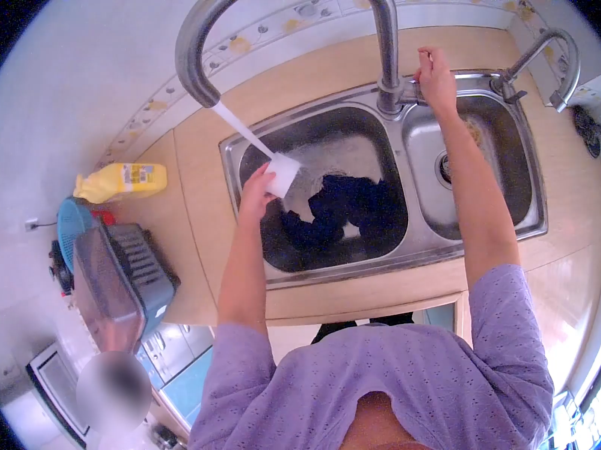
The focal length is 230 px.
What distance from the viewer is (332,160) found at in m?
0.594

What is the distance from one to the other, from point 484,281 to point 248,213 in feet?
1.314

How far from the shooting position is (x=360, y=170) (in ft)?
1.889

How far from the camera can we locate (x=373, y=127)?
0.546 metres

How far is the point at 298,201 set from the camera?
0.637 metres

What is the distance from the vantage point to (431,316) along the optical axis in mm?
892

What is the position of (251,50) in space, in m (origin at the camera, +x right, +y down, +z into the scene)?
(-0.100, -0.354, 0.358)

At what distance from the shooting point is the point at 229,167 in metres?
0.514

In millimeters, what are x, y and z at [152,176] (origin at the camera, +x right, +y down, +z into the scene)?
(-394, -134, 514)

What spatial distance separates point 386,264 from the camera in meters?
0.429

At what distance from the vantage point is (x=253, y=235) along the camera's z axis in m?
0.426

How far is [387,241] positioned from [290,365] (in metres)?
0.423

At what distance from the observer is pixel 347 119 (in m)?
0.563

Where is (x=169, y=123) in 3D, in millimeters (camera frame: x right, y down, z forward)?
(-364, -288, 522)

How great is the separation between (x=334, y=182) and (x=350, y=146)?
0.106 m
